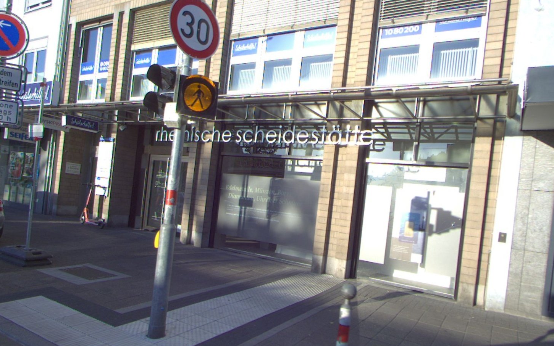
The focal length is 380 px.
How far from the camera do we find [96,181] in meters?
11.5

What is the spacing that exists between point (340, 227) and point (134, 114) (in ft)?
18.6

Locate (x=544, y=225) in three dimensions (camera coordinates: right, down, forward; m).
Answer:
(4.05, 0.77, 5.61)

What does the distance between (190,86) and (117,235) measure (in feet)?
24.6

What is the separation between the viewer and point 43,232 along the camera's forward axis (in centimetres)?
933

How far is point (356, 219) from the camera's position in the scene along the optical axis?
7.40 m

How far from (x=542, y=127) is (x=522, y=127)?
253 millimetres

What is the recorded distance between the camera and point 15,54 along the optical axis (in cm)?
558

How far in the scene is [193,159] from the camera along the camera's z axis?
955cm

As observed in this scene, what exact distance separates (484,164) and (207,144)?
605cm

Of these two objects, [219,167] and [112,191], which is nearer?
[219,167]

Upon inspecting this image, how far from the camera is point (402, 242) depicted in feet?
23.2

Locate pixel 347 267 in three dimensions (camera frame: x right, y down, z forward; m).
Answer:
(1.37, 1.78, 7.21)

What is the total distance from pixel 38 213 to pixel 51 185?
1.06 meters

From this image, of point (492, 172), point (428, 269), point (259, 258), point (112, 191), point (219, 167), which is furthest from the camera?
point (112, 191)

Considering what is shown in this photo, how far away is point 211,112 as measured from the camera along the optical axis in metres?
3.65

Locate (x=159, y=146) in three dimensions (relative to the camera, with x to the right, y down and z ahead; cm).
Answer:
(-391, -83, 1264)

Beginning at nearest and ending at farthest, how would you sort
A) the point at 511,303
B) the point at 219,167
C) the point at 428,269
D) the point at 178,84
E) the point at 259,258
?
the point at 178,84 < the point at 511,303 < the point at 428,269 < the point at 259,258 < the point at 219,167

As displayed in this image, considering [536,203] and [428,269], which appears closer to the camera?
[536,203]

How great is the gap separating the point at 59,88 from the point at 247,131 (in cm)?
716

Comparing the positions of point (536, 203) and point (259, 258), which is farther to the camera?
point (259, 258)

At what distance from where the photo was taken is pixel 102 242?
8855 millimetres

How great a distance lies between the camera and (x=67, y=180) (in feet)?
42.2
